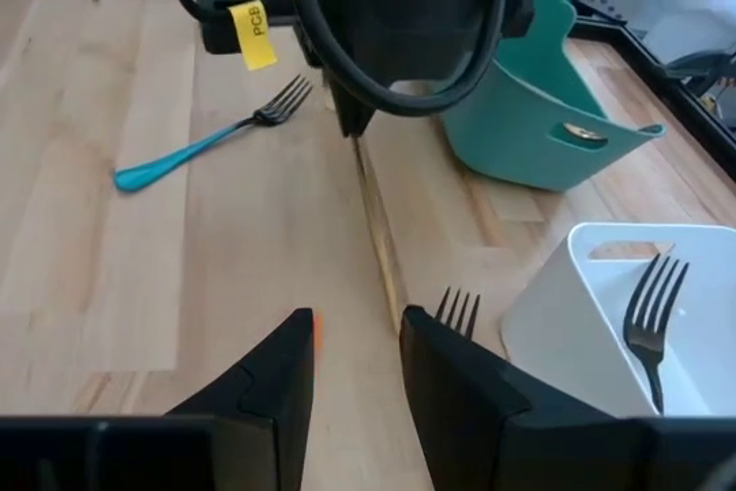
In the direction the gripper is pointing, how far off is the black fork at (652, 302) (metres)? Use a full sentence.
Counting only the direction the gripper points, the black fork at (652, 302) is ahead of the jaw tips by 0.145 metres.
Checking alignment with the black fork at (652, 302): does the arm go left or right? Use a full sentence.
To center on the black fork at (652, 302), the arm must translate right.
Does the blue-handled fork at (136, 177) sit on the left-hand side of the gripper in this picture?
Yes
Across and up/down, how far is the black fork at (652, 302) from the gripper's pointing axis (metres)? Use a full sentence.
To center the black fork at (652, 302) on the tool axis, the gripper moves 0.194 metres right and 0.070 metres down.
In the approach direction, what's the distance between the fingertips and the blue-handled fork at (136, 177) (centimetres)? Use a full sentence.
To be level with the blue-handled fork at (136, 177), the gripper must still advance 19.1 centimetres.
